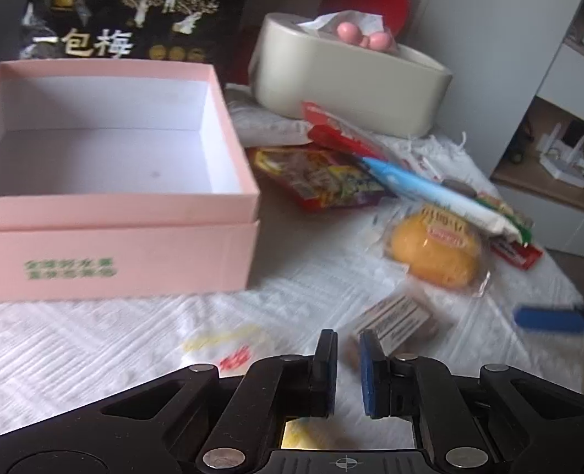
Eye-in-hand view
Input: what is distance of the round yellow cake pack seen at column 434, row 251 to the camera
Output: 27.2cm
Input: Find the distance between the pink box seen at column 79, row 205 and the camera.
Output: 16.8cm
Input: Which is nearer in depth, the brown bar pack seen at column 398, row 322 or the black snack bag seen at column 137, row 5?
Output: the brown bar pack
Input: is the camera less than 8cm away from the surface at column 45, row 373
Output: no
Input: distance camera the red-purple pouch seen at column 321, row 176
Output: 32.4cm
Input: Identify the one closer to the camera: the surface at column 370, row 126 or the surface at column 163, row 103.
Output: the surface at column 163, row 103
